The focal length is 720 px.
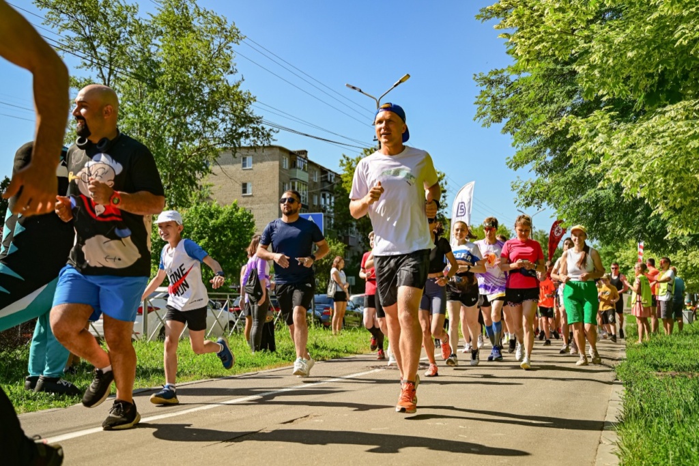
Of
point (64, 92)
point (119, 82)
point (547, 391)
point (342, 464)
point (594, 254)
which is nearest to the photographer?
point (64, 92)

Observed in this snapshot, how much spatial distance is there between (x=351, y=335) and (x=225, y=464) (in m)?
14.1

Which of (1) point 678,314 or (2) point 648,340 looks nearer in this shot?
(2) point 648,340

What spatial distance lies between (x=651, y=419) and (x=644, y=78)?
9.96m

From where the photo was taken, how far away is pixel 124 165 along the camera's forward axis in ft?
15.6

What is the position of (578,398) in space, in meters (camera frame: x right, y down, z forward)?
(2.21, 1.60, 6.96)

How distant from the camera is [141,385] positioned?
776 cm

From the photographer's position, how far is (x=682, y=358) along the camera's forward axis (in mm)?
10672

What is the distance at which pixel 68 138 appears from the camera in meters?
38.2

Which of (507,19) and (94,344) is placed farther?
(507,19)

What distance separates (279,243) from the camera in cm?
859

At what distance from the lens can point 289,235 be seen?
8.56 m

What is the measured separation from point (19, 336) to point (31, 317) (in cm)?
424

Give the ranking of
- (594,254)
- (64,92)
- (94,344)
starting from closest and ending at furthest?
1. (64,92)
2. (94,344)
3. (594,254)

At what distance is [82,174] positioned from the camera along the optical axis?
15.5ft

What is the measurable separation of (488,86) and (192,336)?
26.2 m

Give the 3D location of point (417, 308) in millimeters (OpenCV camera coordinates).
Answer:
(530, 586, 5621)

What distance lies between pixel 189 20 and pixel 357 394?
36.3 meters

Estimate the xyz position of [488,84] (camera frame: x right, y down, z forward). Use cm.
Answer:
(598, -641, 3100)

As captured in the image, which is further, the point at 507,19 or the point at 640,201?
the point at 640,201

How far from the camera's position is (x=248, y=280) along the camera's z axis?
1210cm

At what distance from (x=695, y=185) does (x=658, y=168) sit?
1.02m

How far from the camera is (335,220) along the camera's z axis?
7569 centimetres
